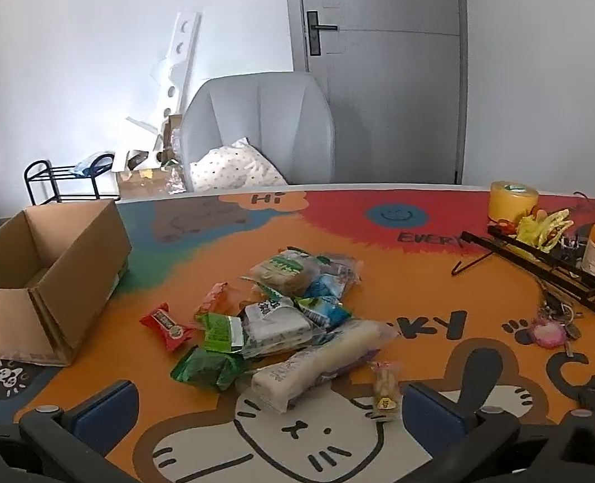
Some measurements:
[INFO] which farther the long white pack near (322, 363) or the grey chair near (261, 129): The grey chair.
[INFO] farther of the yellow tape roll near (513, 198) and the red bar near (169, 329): The yellow tape roll.
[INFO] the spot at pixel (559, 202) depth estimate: 0.663 m.
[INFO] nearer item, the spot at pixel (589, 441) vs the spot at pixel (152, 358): The spot at pixel (589, 441).
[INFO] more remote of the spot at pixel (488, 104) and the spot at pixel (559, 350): The spot at pixel (488, 104).
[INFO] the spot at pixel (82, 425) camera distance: 0.088 m.
